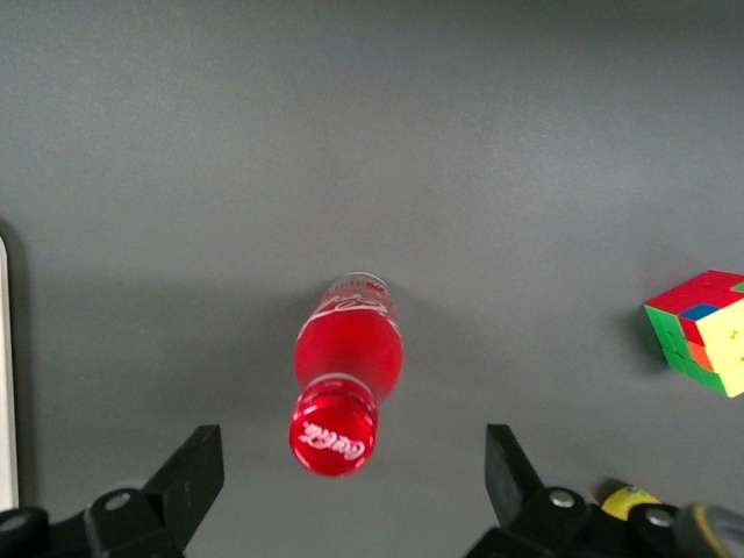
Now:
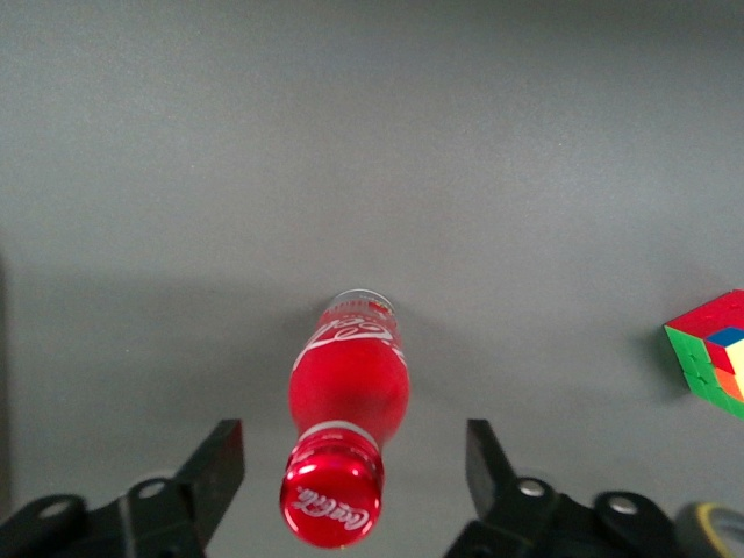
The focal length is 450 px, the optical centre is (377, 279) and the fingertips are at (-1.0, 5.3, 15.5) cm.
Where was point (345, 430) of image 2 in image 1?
[344, 379]
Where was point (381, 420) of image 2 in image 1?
[377, 375]
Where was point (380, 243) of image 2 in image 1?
[377, 229]
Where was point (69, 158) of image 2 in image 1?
[86, 152]
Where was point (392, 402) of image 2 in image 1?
[387, 363]
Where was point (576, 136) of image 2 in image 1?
[559, 127]
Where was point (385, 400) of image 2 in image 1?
[380, 360]
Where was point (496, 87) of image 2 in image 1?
[484, 82]
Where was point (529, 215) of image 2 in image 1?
[516, 202]
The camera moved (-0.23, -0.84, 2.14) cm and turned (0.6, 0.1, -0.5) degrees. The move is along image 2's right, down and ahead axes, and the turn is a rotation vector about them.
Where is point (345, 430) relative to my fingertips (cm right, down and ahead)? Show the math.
Match in image 1: (344, 379)
Lens distortion: small
Corrected for the turn = (344, 379) rotated by (-0.6, -0.1, 0.5) degrees = (342, 384)
Disparity in y = 384 − 430 = -46 px
Pixels from centre = 384 − 279 = 105 px
Depth = (focal length × move down − pixels from centre × move ahead) ÷ disparity = (450 × (-0.84) − 105 × 2.14) ÷ (-46) = (-378 − 224.7) ÷ (-46) = -602.7 ÷ (-46) = 13.1 cm
Right of the camera = (x − centre x) × depth ÷ focal length = (345 − 377) × 13.1 ÷ 450 = -0.9 cm
Down from the camera = (y − centre y) × depth ÷ focal length = (430 − 279) × 13.1 ÷ 450 = 4.4 cm
From the fingertips = (right, down, depth) − fingertips = (-0.9, 4.4, 13.1) − (-1.0, 5.3, 15.5) = (0.1, -0.9, -2.4) cm
Would the fingertips close on that exact spot? maybe
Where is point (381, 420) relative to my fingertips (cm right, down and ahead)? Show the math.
Match in image 1: (377, 375)
Lens distortion: small
Corrected for the turn = (377, 375) rotated by (-0.6, -0.1, 0.5) degrees = (375, 380)
Disparity in y = 380 − 420 = -40 px
Pixels from centre = 380 − 279 = 101 px
Depth = (focal length × move down − pixels from centre × move ahead) ÷ disparity = (450 × (-0.84) − 101 × 2.14) ÷ (-40) = (-378 − 216.14) ÷ (-40) = -594.14 ÷ (-40) = 14.9 cm
Right of the camera = (x − centre x) × depth ÷ focal length = (381 − 377) × 14.9 ÷ 450 = 0.1 cm
Down from the camera = (y − centre y) × depth ÷ focal length = (420 − 279) × 14.9 ÷ 450 = 4.7 cm
From the fingertips = (right, down, depth) − fingertips = (0.1, 4.7, 14.9) − (-1.0, 5.3, 15.5) = (1.1, -0.6, -0.6) cm
Would the fingertips close on that exact spot? yes
